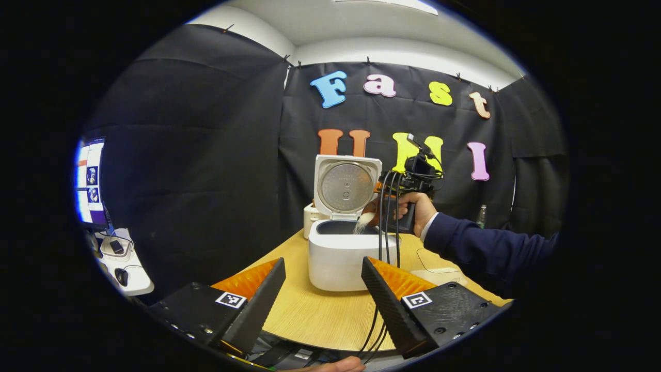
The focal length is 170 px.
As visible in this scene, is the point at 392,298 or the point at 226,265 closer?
the point at 392,298

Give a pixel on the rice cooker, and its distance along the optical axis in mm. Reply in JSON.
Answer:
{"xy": [351, 256], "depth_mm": 304}

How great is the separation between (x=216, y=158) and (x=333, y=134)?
65.1 cm

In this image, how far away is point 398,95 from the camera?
2.645ft

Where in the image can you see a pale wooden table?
(320, 318)

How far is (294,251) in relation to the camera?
55.6 cm

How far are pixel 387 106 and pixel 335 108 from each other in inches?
12.33

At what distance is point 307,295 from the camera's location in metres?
0.320

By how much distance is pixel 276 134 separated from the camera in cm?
91.0

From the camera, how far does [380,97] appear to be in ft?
2.729

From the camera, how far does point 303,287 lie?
1.155 feet

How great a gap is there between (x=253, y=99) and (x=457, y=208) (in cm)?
140.5

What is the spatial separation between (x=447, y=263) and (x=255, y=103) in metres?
1.229

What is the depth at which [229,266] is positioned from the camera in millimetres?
679

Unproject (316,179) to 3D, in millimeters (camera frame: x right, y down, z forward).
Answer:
(-42, -37, 529)

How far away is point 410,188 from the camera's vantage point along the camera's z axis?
0.332m

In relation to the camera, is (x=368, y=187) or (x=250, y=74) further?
(x=250, y=74)

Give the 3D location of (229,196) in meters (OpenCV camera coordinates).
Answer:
(-0.487, 0.038, 0.697)

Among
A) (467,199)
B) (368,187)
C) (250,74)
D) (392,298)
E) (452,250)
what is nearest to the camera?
(392,298)
